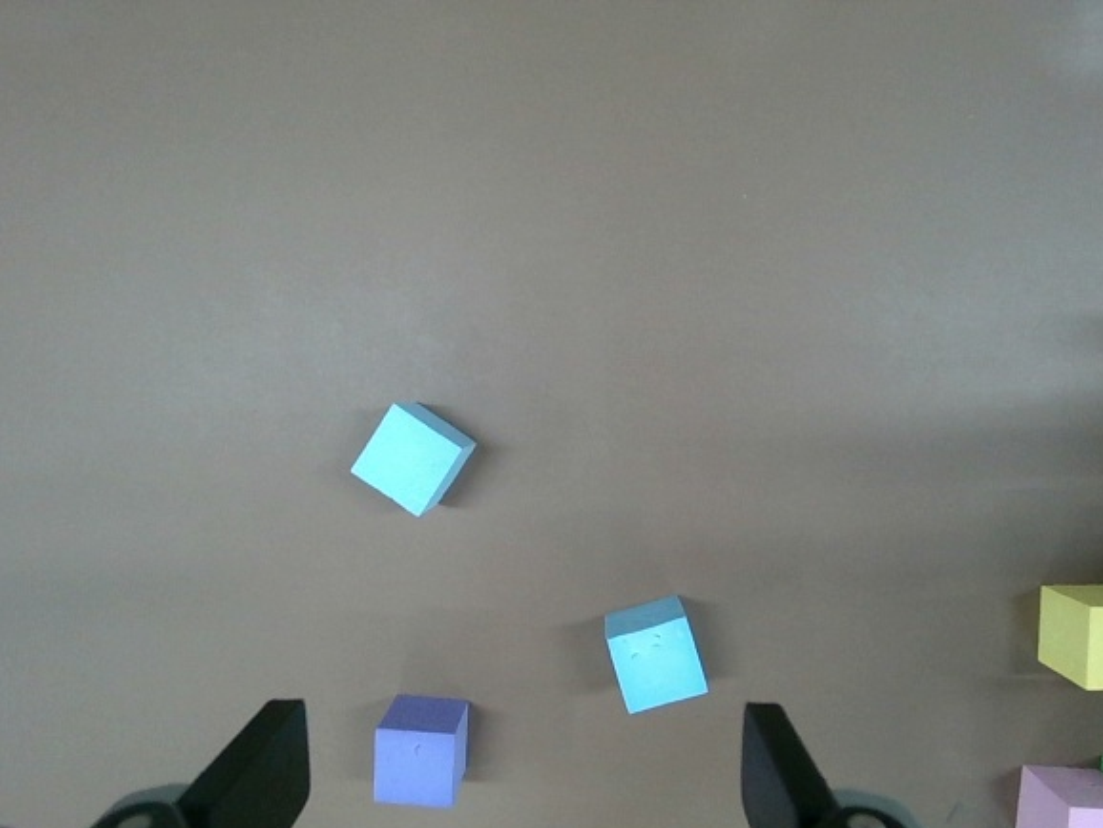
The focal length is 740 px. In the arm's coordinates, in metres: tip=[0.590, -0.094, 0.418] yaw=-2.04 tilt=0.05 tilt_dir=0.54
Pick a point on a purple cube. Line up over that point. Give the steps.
Purple cube: at (422, 729)
Where the gripper would land: (579, 510)
Offset right in the image ~ -0.120 m
Offset up in the image ~ -0.159 m
Image right, in the arm's axes = (cos(yaw), sin(yaw)) = (cos(-2.04), sin(-2.04)) = (-0.452, -0.892)
Image up, in the arm's axes = (-sin(yaw), cos(yaw)) = (0.892, -0.452)
Move = offset right * image right + offset up * image up = -0.120 * (-0.452, -0.892) + (-0.159) * (0.892, -0.452) = (-0.088, 0.179) m
Target = tip + move = (0.590, -0.094) + (-0.088, 0.179) = (0.502, 0.085) m
Distance to move = sqrt((-0.088)**2 + 0.179**2) = 0.199 m
Lined up before moving (within 0.02 m)? 0.199 >= 0.02, so no
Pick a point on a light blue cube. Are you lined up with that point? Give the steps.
Light blue cube: at (415, 456)
Where the gripper would land: (579, 510)
Offset right in the image ~ -0.115 m
Offset up in the image ~ 0.047 m
Image right, in the arm's axes = (cos(yaw), sin(yaw)) = (cos(-2.04), sin(-2.04)) = (-0.452, -0.892)
Image up, in the arm's axes = (-sin(yaw), cos(yaw)) = (0.892, -0.452)
Move = offset right * image right + offset up * image up = -0.115 * (-0.452, -0.892) + 0.047 * (0.892, -0.452) = (0.094, 0.081) m
Target = tip + move = (0.590, -0.094) + (0.094, 0.081) = (0.684, -0.013) m
Distance to move = sqrt(0.094**2 + 0.081**2) = 0.124 m
Lined up (within 0.02 m)? 0.124 >= 0.02, so no
